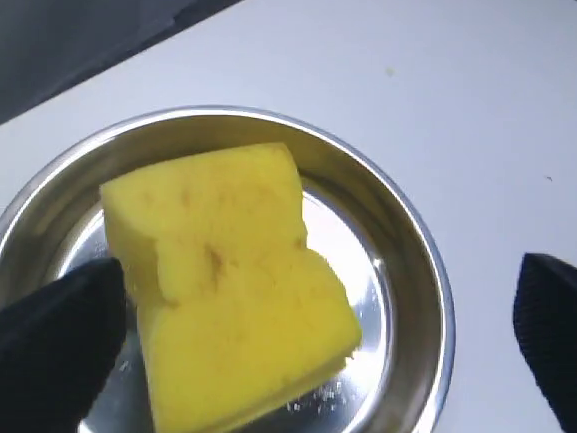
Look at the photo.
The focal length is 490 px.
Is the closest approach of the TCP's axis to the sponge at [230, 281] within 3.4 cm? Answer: nope
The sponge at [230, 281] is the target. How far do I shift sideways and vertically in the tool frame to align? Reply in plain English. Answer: Shift 4.1 cm left and 5.1 cm down.
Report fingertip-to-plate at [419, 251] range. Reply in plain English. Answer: I'd put it at 18.2 cm.
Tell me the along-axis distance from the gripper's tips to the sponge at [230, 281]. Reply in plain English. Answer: Roughly 9.4 cm.
